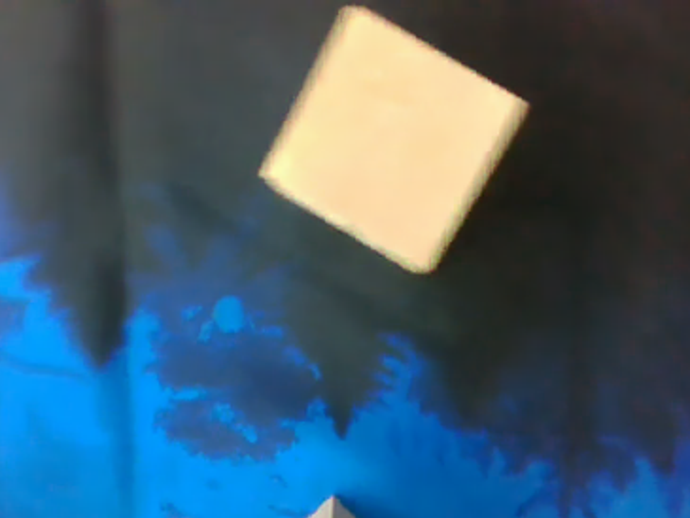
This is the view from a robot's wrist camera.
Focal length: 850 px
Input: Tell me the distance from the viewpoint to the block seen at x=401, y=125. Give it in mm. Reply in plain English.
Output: In camera coordinates, the block seen at x=401, y=125 has a depth of 262 millimetres.
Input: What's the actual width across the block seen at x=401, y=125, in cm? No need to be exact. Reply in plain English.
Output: The block seen at x=401, y=125 is roughly 6 centimetres across.
